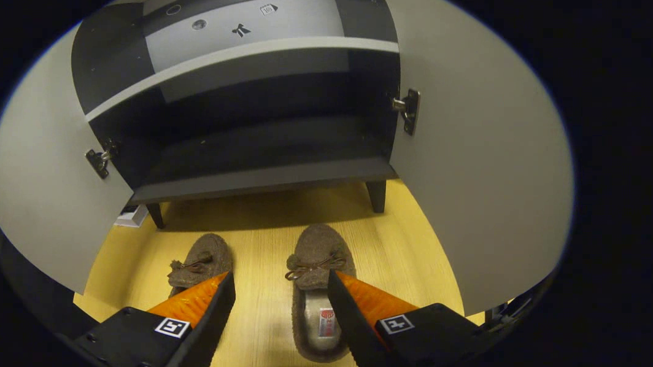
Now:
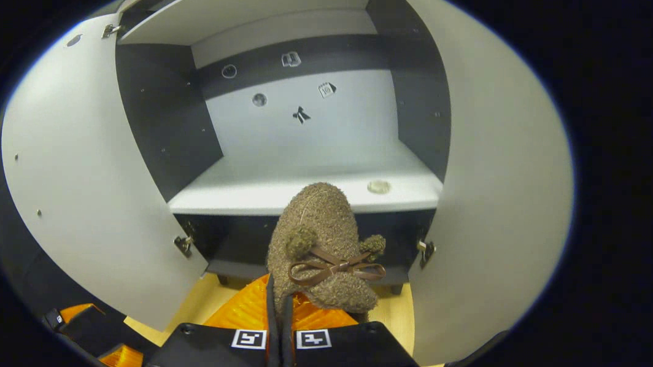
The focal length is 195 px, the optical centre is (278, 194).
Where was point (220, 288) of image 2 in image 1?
[157, 233]
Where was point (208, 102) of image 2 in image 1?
[148, 37]
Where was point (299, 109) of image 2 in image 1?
[239, 26]
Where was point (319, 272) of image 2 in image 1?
moved
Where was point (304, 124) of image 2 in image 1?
[244, 37]
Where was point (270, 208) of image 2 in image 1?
[190, 67]
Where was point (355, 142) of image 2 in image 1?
hidden
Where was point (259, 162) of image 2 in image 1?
hidden
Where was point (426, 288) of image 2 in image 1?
[428, 161]
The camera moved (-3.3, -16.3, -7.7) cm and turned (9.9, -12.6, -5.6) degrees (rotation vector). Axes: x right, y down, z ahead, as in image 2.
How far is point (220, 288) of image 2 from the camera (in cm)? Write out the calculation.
Match in image 1: (157, 233)
Lens distortion: too large to triangulate
Estimated depth ≈ 49.0 cm
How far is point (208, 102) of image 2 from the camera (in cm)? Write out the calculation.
Match in image 1: (148, 37)
Lens distortion: too large to triangulate
Estimated depth ≈ 48.7 cm
